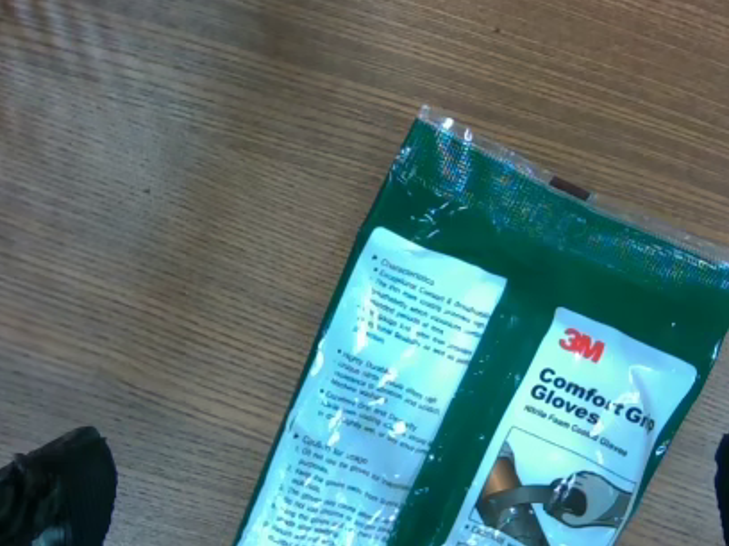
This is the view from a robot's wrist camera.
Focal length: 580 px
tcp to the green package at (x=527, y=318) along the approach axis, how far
107 millimeters
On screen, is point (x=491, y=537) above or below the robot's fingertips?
below
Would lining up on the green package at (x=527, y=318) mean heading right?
yes
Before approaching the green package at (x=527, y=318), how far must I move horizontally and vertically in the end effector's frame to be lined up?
right by 41 millimeters; down by 40 millimeters
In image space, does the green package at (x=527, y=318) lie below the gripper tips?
no
